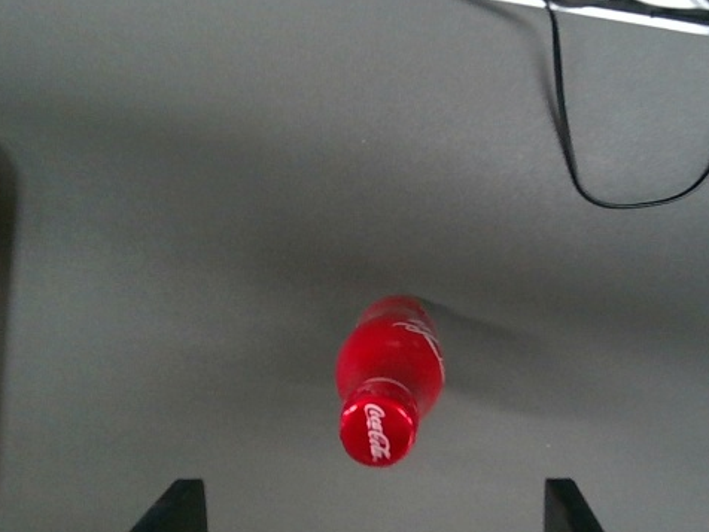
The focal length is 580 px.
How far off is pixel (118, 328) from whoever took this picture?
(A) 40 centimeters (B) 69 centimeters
A
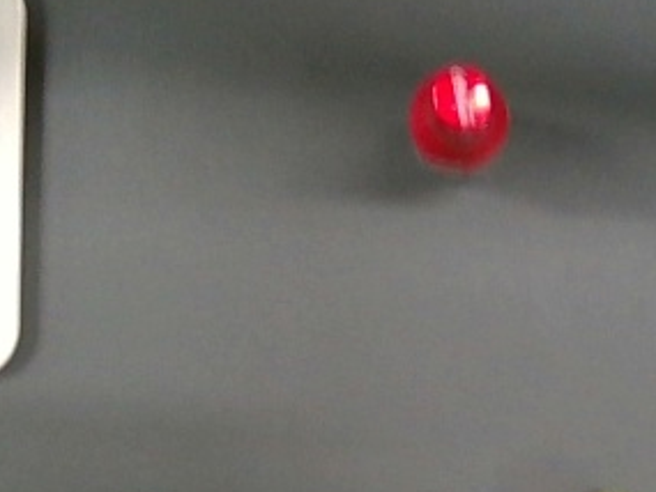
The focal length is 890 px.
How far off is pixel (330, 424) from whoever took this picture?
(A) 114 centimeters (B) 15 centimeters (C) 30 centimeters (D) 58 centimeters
D
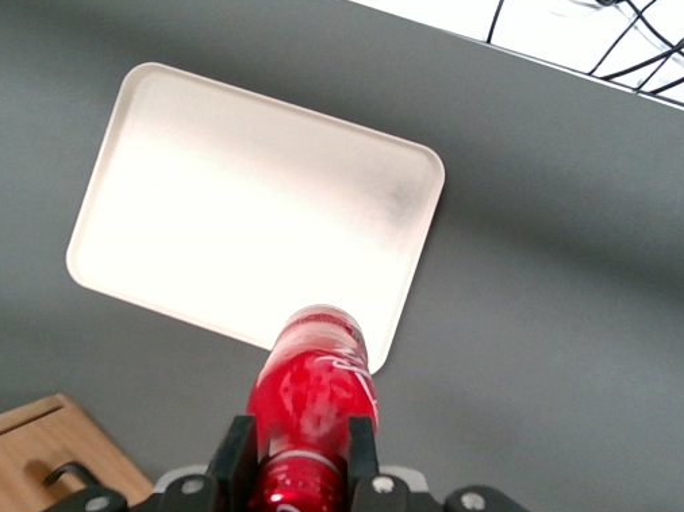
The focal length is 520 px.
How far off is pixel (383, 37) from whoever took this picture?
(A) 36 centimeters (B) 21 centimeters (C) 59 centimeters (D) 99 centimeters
C
